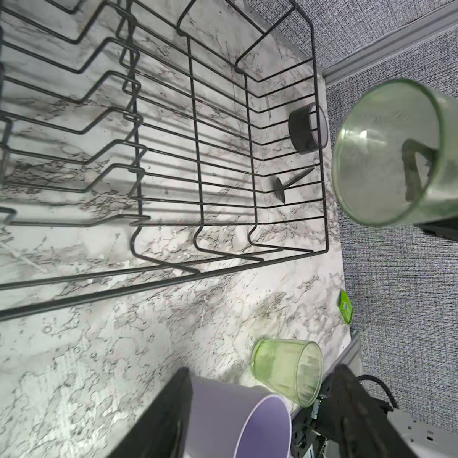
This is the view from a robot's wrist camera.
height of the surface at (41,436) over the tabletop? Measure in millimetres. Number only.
0

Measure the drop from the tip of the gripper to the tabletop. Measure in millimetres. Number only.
215

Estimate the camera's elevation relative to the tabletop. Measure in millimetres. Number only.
279

